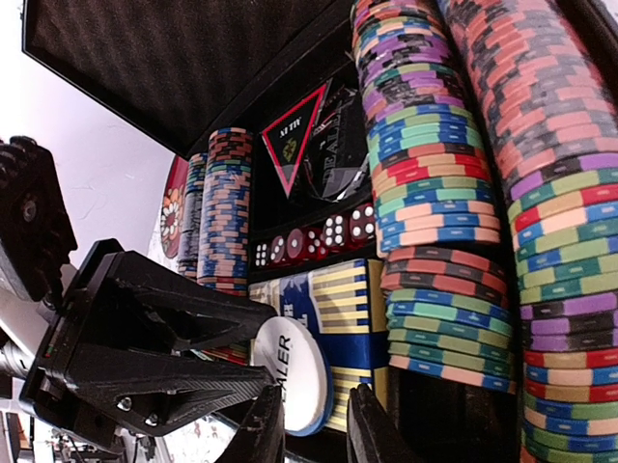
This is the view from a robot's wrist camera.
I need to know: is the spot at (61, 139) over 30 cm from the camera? Yes.
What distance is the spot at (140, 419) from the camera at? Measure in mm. 118 mm.
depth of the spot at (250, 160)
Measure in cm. 21.1 cm.
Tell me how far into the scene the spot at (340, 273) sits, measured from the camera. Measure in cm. 12.2 cm.
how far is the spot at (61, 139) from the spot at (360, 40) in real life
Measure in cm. 54.5 cm.
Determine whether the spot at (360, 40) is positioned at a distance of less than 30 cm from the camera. Yes.
